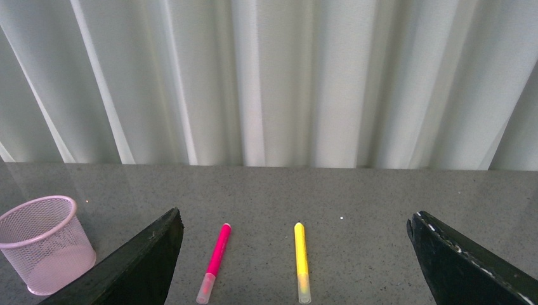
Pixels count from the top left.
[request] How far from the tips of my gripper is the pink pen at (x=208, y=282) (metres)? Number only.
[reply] 0.322
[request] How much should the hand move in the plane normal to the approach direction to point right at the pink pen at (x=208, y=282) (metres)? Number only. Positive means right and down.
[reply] -0.091, 0.264
